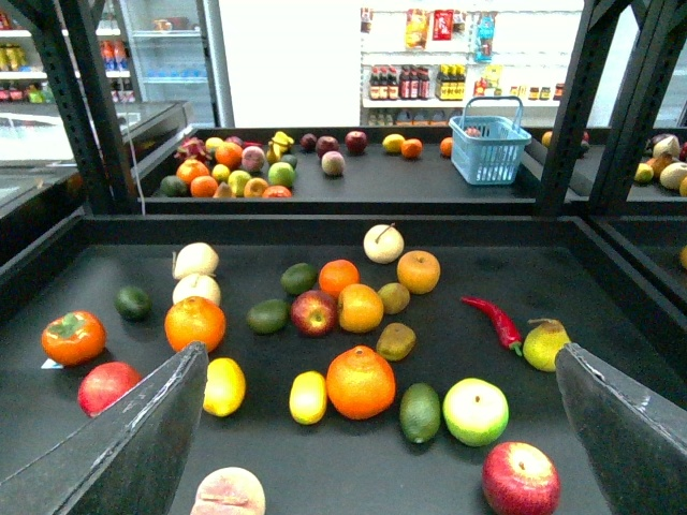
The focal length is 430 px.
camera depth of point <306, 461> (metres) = 0.552
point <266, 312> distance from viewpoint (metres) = 0.757
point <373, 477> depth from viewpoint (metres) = 0.530
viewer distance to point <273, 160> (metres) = 1.702
